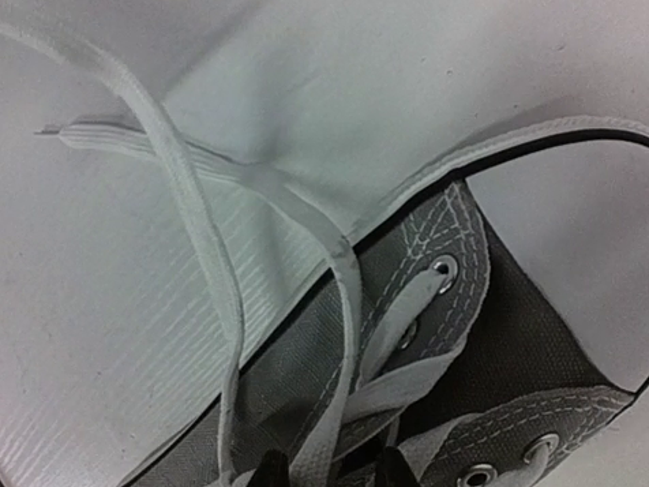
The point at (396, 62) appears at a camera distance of 151 mm.
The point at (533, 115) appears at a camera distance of 140 mm.
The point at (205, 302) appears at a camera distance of 166 mm.
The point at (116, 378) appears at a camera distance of 176 mm.
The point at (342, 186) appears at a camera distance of 155 mm.
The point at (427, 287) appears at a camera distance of 106 mm.
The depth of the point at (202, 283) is 166 mm.
